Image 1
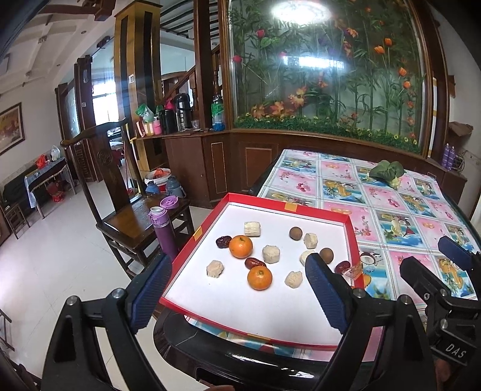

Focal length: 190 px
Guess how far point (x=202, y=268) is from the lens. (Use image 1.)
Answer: 25.8 cm.
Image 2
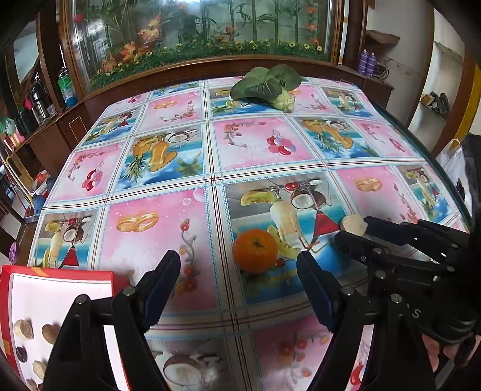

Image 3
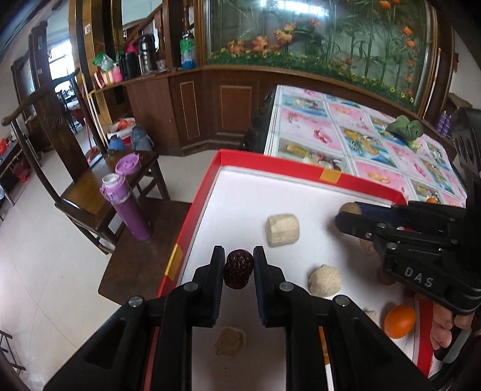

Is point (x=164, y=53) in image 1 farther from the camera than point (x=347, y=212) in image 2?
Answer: Yes.
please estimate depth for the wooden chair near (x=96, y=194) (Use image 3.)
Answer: 56.9 cm.
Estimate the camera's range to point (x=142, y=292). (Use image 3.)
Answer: 37.4 cm.
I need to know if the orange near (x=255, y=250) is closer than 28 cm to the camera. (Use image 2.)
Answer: Yes.
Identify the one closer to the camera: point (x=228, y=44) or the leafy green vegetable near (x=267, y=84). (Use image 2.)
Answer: The leafy green vegetable near (x=267, y=84).
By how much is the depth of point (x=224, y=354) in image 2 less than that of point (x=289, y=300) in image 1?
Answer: 10.6 cm.
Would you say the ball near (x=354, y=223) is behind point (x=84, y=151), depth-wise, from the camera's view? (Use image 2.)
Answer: No.
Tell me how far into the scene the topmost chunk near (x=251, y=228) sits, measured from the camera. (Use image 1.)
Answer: 30.2 cm.
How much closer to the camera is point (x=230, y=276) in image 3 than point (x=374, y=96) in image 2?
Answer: 87.6 cm.
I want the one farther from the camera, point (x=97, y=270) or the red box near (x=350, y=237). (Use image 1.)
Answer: Point (x=97, y=270).
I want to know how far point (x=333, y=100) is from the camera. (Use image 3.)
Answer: 46.6 cm.
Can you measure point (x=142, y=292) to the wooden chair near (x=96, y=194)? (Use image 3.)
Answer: 45.3 cm.
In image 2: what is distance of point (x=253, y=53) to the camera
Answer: 88.5 cm.
